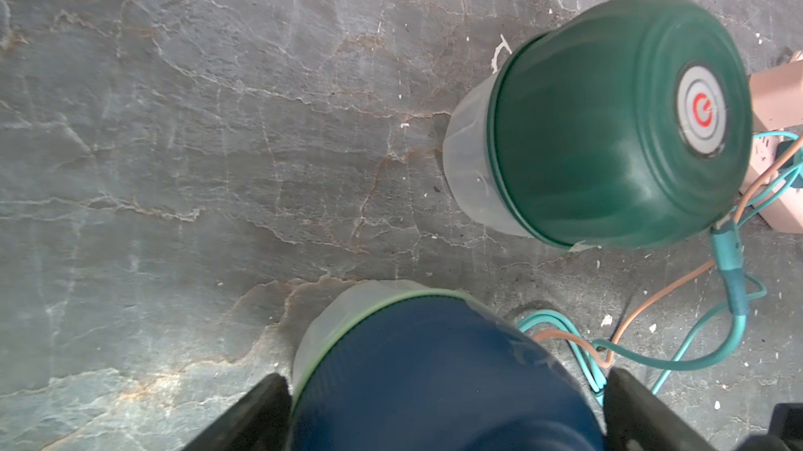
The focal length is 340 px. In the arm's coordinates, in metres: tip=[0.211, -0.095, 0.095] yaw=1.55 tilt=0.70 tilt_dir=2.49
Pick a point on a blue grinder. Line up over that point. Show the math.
Blue grinder: at (433, 439)
Where the gripper would land: (445, 394)
Offset right in the picture ≈ -0.015 m
Offset up in the picture ≈ 0.005 m (measured in the arm's xy plane; from this camera angle, the point appears below the landing spot)
Picture right, in the arm's axes = (cos(yaw), sin(yaw)) = (cos(1.55), sin(1.55)) = (0.021, 1.000)
Picture up, in the arm's axes = (-sin(yaw), cos(yaw)) = (-1.000, 0.021)
Move = offset right * picture right + offset up * picture up = -0.015 * (0.021, 1.000) + 0.005 * (-1.000, 0.021) = (-0.005, -0.015) m
Goal = tip + move = (0.211, -0.095) + (-0.005, -0.015) = (0.206, -0.110) m
Distance to move = sqrt((-0.005)^2 + (-0.015)^2) = 0.016 m
Already lined up (within 0.02 m)? 0.016 < 0.02, so yes
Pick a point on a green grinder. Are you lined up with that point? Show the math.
Green grinder: at (613, 122)
Where the gripper would land: (445, 394)
Offset right in the picture ≈ 0.044 m
Offset up in the picture ≈ 0.072 m
Picture right, in the arm's axes = (cos(yaw), sin(yaw)) = (cos(1.55), sin(1.55)) = (0.021, 1.000)
Picture up, in the arm's axes = (-sin(yaw), cos(yaw)) = (-1.000, 0.021)
Move = offset right * picture right + offset up * picture up = 0.044 * (0.021, 1.000) + 0.072 * (-1.000, 0.021) = (-0.071, 0.046) m
Goal = tip + move = (0.211, -0.095) + (-0.071, 0.046) = (0.140, -0.049) m
Distance to move = sqrt((-0.071)^2 + 0.046^2) = 0.085 m
Lined up (within 0.02 m)? 0.085 >= 0.02, so no
